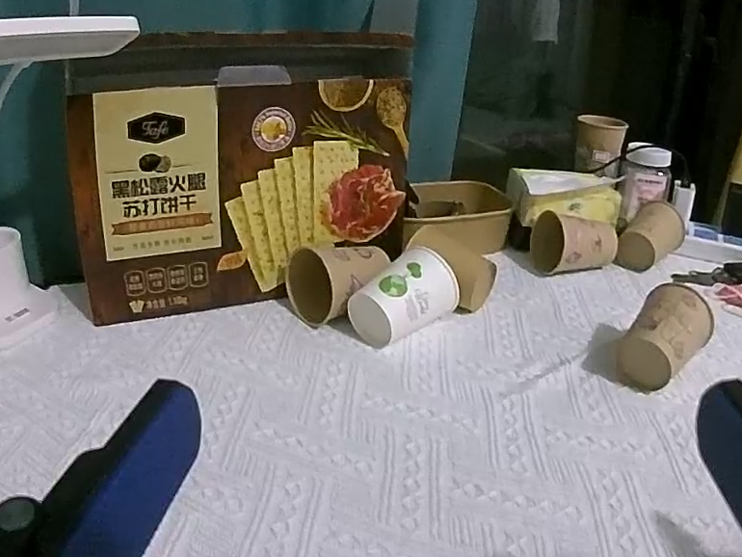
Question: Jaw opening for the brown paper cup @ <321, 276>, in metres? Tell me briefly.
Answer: From the image, the width of the brown paper cup @ <321, 276> is estimated at 0.085 m.

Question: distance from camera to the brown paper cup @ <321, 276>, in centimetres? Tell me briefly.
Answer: The brown paper cup @ <321, 276> is at a depth of 54.4 cm.

